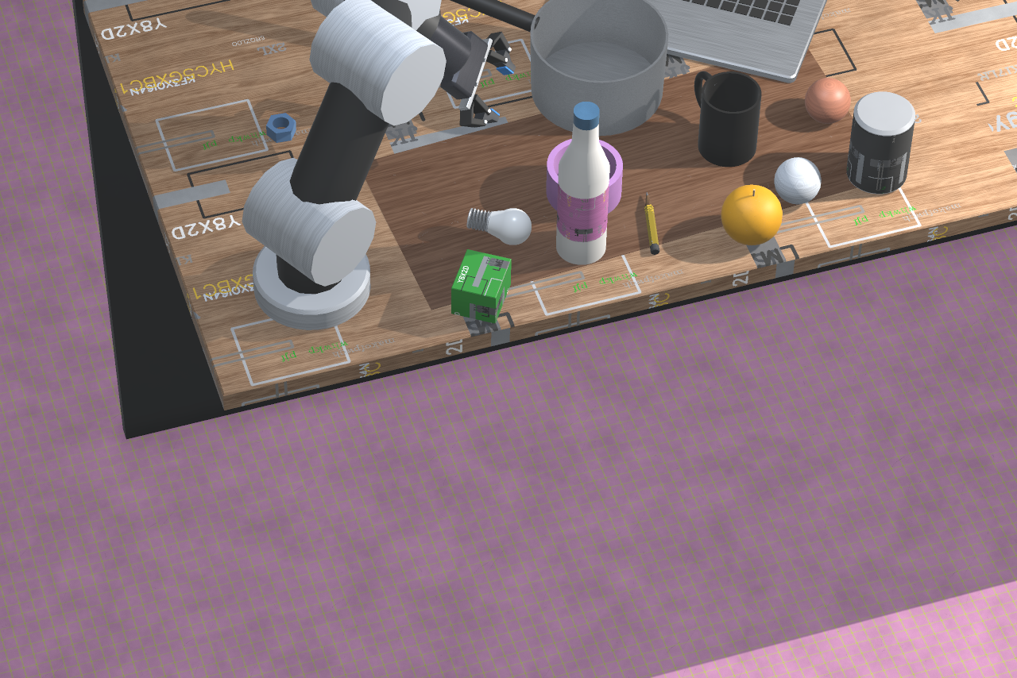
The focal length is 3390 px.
distance from camera to the point at (476, 85)? Give it in m. Round it.
around 4.1 m
Work out how far the box at (481, 286) is from the camera's viewpoint. Give it in m. Round it.
around 4.0 m
From the viewpoint of this shot, is the pot at (592, 58) under 2 m away? Write 1 for yes and 0 for no.
0
Tell me the distance from the viewpoint to the pencil at (651, 226). Give it in m. Round it.
around 4.1 m
Which is further off, the point at (952, 541) or the ball at (798, 180)?
the point at (952, 541)
Please tell me the depth of the point at (443, 134) as seen from the camera. Give it in m. Round it.
around 4.2 m
How far is it from the pot at (592, 58) over to the ball at (798, 180)? Give it in m. Round it.
around 0.4 m
